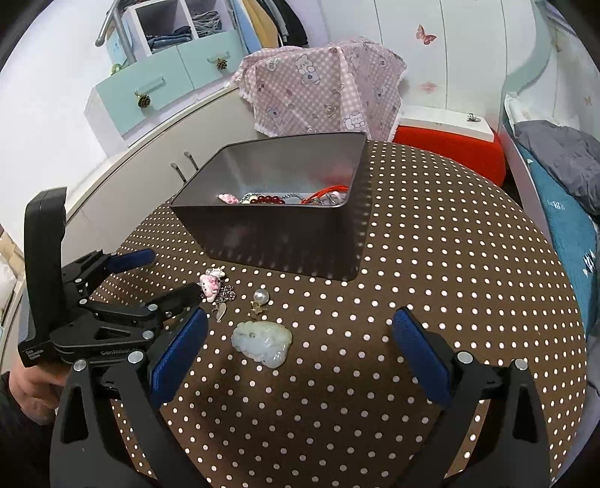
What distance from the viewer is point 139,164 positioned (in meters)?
0.58

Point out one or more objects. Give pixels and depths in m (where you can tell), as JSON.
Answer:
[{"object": "bed", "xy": [559, 180]}, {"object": "pale jade pendant", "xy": [263, 342], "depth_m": 0.136}, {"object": "pearl earring", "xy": [261, 298], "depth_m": 0.160}, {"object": "dark metal box", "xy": [278, 233], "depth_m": 0.142}]

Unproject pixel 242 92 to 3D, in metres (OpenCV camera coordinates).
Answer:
(-0.248, -0.658, 0.825)

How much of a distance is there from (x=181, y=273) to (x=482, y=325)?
0.26m

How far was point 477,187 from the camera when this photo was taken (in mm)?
178

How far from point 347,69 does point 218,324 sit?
2.749 feet

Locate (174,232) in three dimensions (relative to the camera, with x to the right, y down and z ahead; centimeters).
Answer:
(-15.6, -1.6, 25.9)

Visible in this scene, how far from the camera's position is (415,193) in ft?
0.64

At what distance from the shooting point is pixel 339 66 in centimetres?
62.8

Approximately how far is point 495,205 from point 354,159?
0.15 m

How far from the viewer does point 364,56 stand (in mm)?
718

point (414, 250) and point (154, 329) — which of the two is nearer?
point (154, 329)

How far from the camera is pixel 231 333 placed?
0.506 feet

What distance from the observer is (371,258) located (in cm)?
16.7

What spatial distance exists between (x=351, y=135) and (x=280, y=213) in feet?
0.31

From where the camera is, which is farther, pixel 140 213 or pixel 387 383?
pixel 140 213

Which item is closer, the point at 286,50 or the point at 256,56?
the point at 256,56

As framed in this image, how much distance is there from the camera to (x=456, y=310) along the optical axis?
4.85 inches
